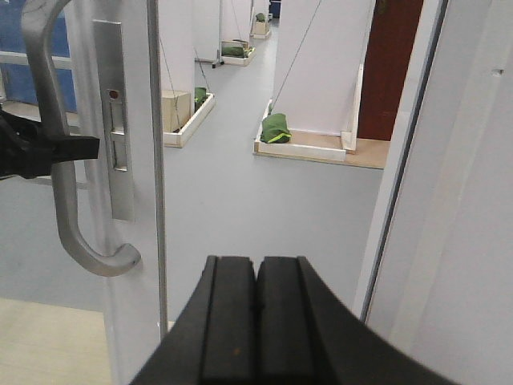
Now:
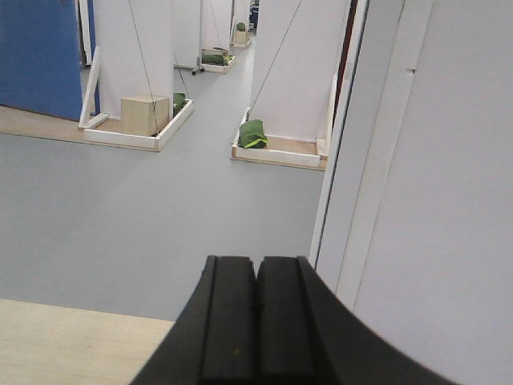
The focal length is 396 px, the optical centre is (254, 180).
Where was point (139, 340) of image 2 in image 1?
hidden
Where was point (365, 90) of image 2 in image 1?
[440, 95]
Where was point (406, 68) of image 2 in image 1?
[493, 68]
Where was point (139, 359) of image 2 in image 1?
hidden
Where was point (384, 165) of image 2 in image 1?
[458, 182]
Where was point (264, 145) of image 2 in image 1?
[287, 140]
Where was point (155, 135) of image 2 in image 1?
[177, 131]
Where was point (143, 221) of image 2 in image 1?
[167, 221]
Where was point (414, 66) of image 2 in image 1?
[502, 67]
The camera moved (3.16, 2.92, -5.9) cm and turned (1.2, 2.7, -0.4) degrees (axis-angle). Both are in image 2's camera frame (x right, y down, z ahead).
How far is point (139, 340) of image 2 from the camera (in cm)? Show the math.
In image 1: hidden, so can't triangulate
Depth by eye ≈ 126.0 cm
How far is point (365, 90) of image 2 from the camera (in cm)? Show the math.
In image 1: (440, 95)
Lens distortion: small
Without the rotation = (440, 95) rotated by (-1.2, -2.7, 0.4) degrees = (418, 106)
Parallax in x = 418 - 365 = 53 px
Pixels from centre = 418 - 254 = 164 px
Depth = (focal length · move right - pixels from centre · move ahead) / parallax = (396 · 3.16 - 164 · (-5.9)) / 53 = (1251.36 - (-967.6)) / 53 = 2218.96 / 53 = 41.9 cm
